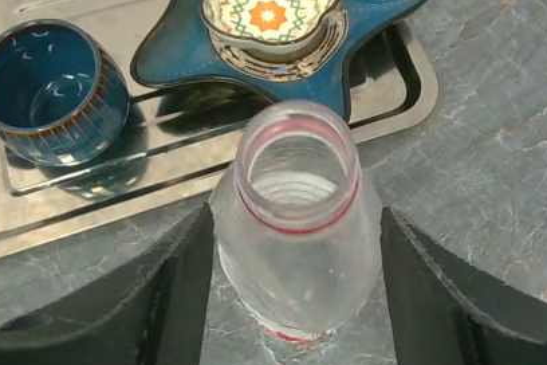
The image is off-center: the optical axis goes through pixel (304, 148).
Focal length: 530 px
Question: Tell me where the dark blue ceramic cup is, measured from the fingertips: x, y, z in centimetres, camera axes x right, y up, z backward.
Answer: (-17.5, 6.1, -21.1)

